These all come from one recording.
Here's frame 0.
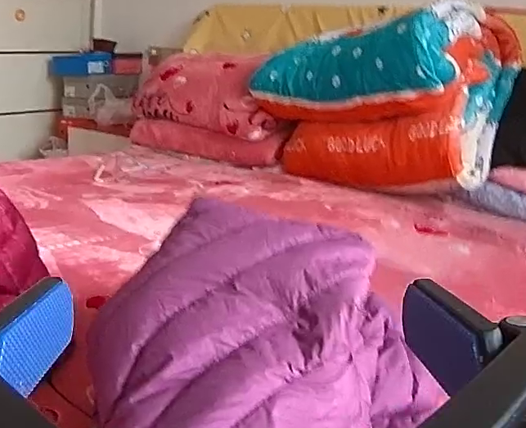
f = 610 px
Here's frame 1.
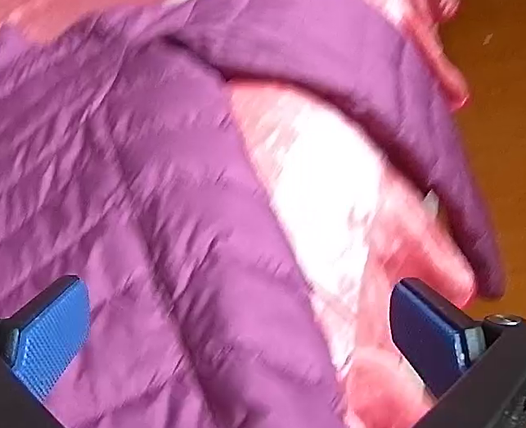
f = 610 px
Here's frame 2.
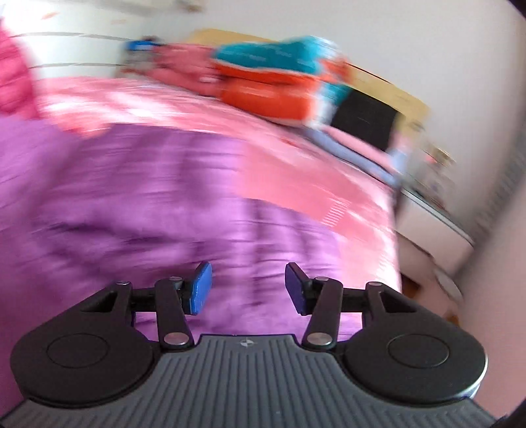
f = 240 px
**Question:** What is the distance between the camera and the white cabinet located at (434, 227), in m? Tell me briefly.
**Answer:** Its depth is about 1.02 m.

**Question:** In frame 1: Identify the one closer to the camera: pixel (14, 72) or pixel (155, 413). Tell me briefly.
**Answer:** It looks like pixel (155, 413) is nearer.

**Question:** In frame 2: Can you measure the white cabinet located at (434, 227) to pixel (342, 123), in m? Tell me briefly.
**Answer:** Close to 0.71 m.

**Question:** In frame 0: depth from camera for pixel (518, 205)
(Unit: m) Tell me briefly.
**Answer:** It's roughly 1.29 m from the lens.

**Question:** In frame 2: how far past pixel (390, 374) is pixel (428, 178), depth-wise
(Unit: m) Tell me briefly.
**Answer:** 1.25 m.

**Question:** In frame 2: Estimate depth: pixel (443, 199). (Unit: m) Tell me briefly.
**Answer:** Roughly 1.28 m from the viewpoint.

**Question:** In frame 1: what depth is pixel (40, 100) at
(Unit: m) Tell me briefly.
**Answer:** The camera is 0.45 m from pixel (40, 100).

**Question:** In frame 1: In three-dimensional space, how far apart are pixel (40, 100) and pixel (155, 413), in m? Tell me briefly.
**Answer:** My estimate is 0.31 m.

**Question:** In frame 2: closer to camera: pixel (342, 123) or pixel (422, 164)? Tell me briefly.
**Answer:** Pixel (342, 123), by the look of it.

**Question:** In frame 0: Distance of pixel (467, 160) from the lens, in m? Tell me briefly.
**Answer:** Estimated at 1.27 m.

